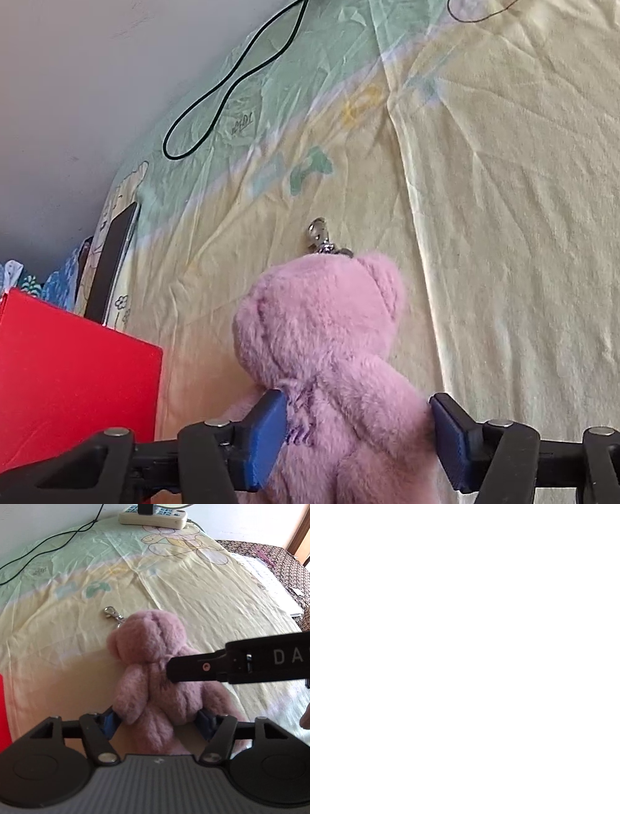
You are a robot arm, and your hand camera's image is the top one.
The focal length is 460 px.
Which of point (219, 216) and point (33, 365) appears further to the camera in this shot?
point (219, 216)

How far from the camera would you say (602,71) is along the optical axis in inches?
6.37

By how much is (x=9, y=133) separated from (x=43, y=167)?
9.5 cm

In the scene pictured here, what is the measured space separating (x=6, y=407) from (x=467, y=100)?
312mm

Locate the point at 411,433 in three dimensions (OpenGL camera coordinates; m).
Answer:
(0.027, -0.050, -0.118)

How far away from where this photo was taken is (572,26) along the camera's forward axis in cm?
18.3

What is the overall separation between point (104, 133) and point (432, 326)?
652 millimetres

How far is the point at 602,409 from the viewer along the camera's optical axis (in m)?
0.115

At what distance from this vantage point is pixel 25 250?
91.7cm

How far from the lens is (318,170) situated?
0.898ft

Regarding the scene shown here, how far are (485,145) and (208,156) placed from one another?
0.964ft

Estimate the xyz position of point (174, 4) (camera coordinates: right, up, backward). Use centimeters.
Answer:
(-17.1, 30.3, -49.4)

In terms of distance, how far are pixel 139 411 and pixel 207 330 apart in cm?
7.9

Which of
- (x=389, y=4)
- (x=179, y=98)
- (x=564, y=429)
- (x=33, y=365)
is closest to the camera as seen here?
(x=564, y=429)

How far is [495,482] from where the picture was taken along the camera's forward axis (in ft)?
0.213

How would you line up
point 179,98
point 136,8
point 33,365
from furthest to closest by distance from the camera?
point 179,98, point 136,8, point 33,365

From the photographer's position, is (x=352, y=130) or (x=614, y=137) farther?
(x=352, y=130)

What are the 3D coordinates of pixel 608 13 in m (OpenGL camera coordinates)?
(0.140, 0.121, -0.169)

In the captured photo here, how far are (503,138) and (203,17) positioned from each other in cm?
45.8

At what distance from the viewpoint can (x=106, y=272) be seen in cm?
49.8

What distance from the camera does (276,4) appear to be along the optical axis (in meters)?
0.499

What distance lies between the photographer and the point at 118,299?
0.448m
